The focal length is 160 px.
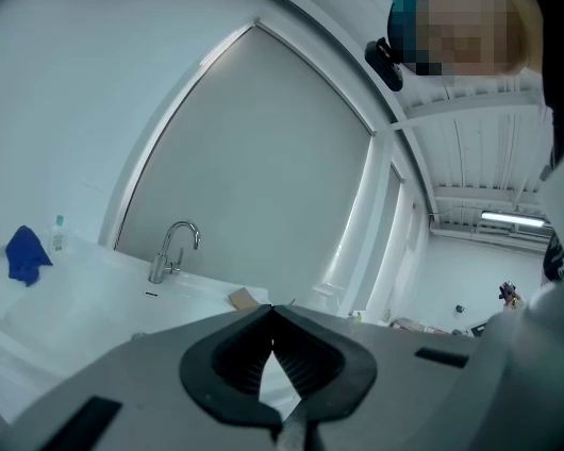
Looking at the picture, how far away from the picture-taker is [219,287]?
637 millimetres

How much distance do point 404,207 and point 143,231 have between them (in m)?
2.971

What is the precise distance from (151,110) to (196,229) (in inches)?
20.99

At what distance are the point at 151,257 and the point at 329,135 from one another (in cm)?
150.8

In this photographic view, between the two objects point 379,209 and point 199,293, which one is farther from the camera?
point 379,209

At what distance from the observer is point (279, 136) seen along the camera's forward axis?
97.4 cm

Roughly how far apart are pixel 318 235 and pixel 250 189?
67.0 centimetres

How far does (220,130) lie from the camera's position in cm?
77.0

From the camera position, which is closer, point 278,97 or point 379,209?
point 278,97

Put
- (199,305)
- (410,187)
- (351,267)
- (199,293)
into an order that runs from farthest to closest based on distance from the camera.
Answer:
(410,187)
(351,267)
(199,293)
(199,305)

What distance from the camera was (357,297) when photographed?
1763 mm

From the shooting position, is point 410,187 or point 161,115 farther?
point 410,187

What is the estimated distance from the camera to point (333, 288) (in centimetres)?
42.5

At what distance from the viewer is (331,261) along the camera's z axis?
1419 millimetres

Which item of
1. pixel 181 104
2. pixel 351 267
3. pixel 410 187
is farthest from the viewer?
pixel 410 187

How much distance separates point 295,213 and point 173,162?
80.0 centimetres

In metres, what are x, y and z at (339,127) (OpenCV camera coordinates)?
(0.536, -0.894, 1.302)

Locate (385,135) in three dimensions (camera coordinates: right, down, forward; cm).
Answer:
(116.9, -100.3, 151.0)

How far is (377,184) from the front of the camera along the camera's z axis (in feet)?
4.704

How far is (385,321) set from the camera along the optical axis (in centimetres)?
222.6

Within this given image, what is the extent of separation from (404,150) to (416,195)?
89.9 centimetres

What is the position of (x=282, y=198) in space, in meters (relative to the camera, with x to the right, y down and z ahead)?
(0.004, -0.178, 1.041)

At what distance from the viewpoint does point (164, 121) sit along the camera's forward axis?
596 mm
